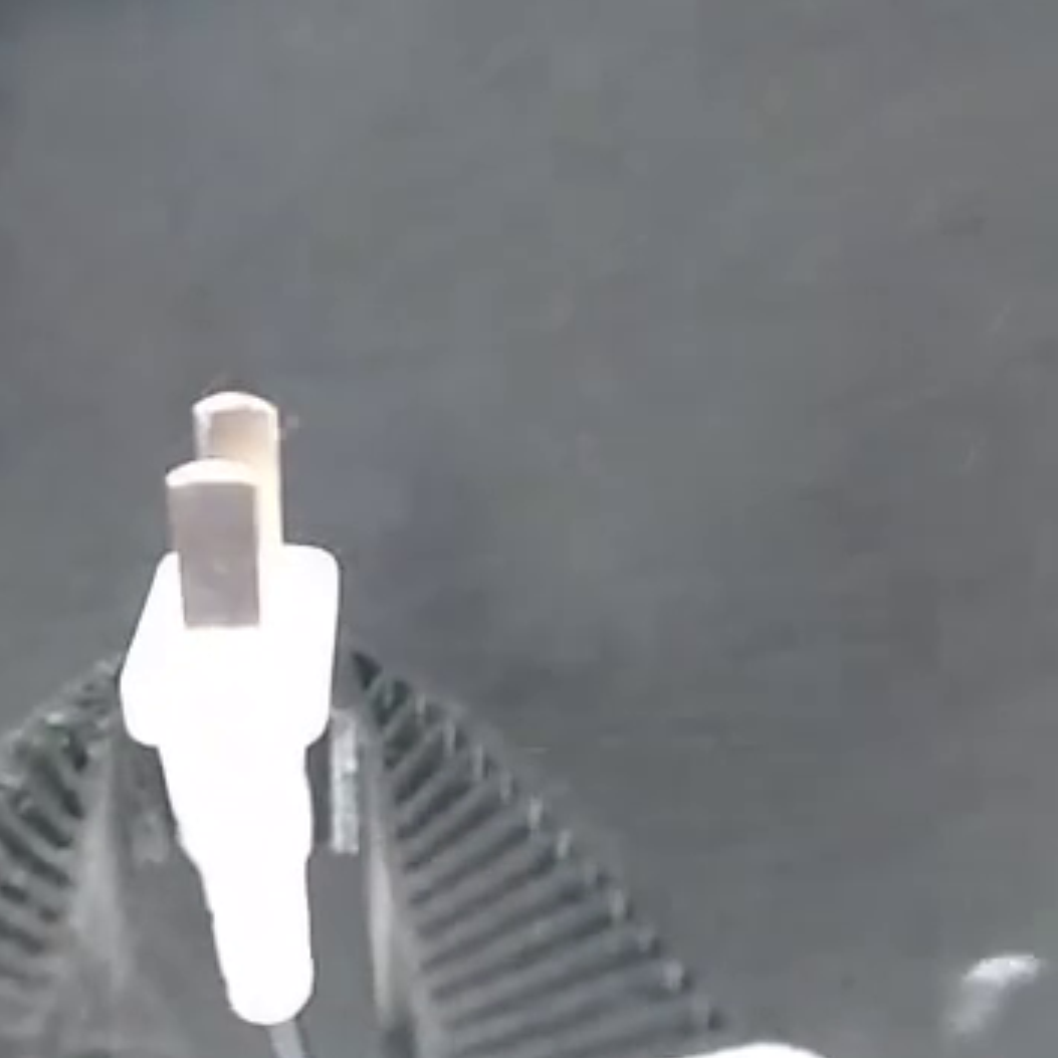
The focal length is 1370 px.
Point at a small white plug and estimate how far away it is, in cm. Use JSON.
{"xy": [227, 667], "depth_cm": 11.5}
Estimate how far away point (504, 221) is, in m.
0.152
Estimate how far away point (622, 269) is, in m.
0.156
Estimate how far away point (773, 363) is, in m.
0.162
